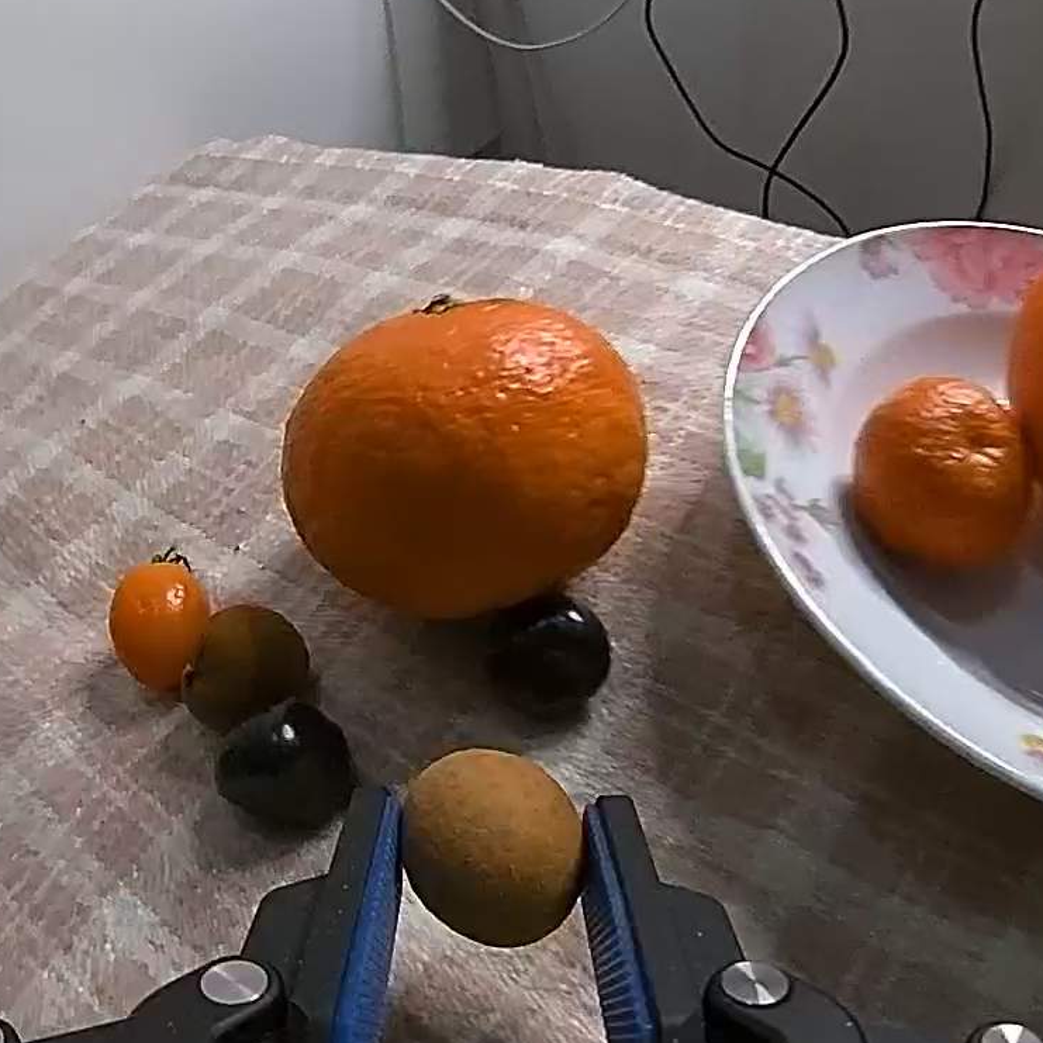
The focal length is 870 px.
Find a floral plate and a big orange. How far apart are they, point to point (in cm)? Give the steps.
Floral plate: at (1026, 666), depth ≈ 15.1 cm
Big orange: at (463, 456), depth ≈ 14.6 cm
Gap across the image ≈ 11.9 cm
Depth gap = 15.1 - 14.6 = 0.5 cm
Distance = √(gap across the image² + depth gap²) = √(11.9² + 0.5²) = 11.9 cm
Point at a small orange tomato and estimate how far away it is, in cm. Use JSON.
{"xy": [159, 615], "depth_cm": 18.4}
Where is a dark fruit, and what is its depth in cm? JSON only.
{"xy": [283, 767], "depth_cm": 15.4}
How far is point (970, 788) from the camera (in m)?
0.14
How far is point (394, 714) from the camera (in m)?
0.18
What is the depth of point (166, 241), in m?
0.34
